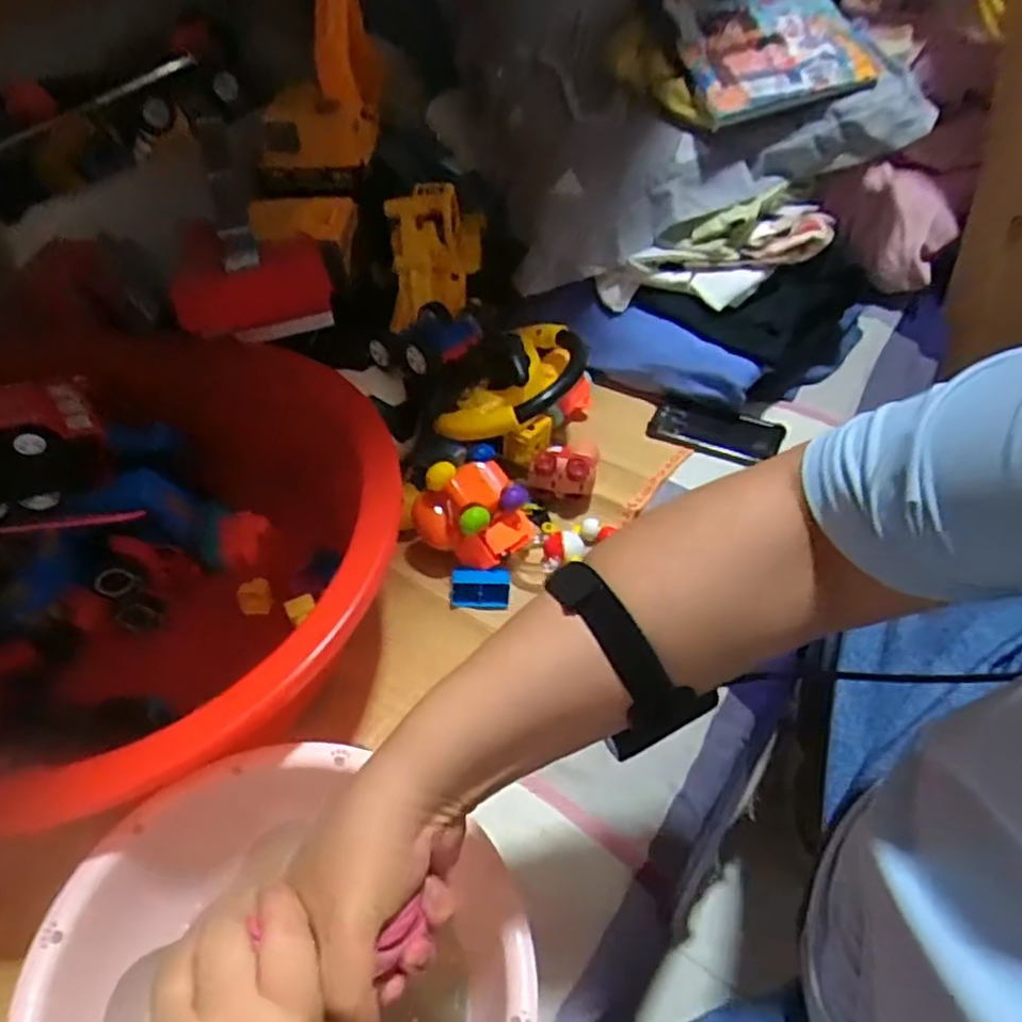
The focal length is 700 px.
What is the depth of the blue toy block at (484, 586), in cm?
70.4
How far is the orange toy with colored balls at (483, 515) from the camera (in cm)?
71.3
